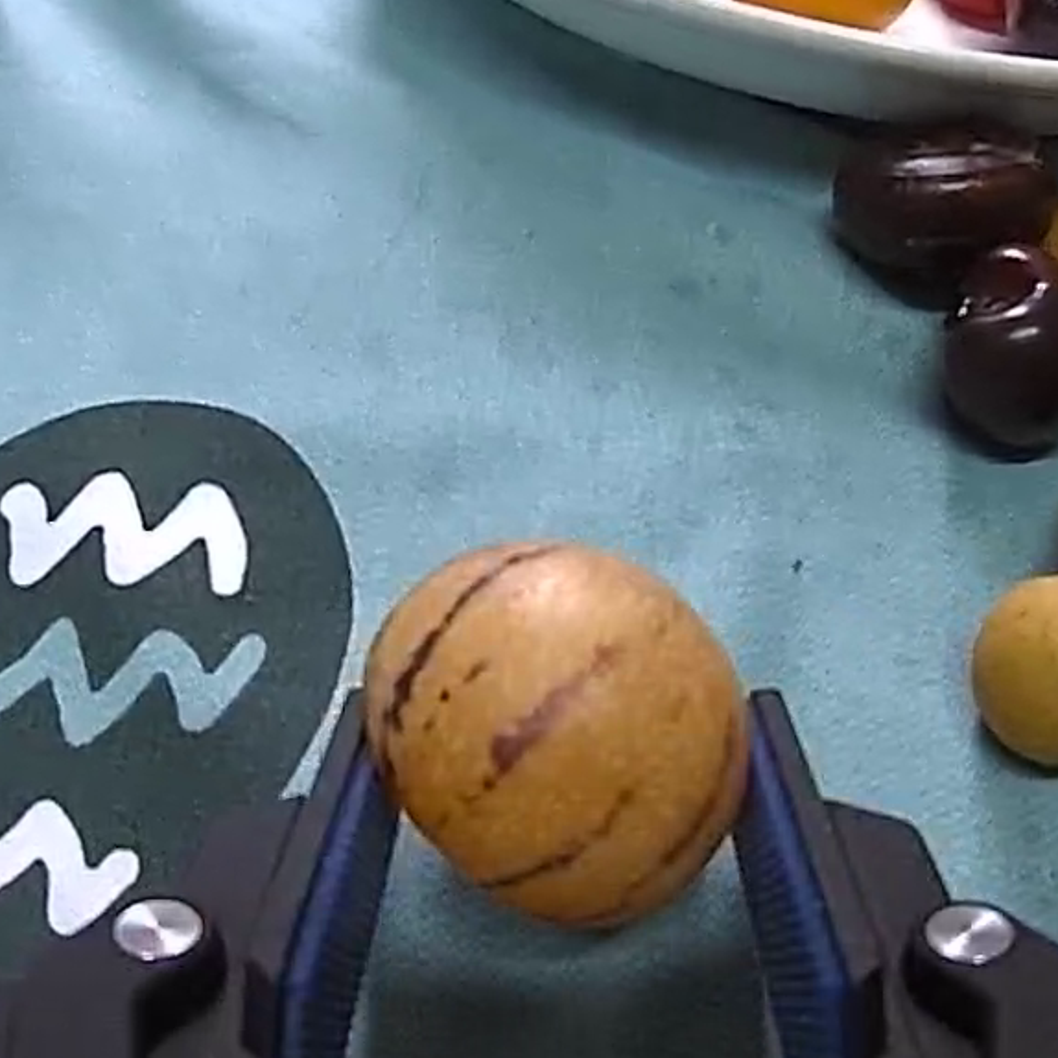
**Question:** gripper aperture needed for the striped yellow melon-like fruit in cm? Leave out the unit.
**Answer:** 3.8

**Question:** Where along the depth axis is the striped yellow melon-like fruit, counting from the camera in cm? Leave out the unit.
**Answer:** 9.6

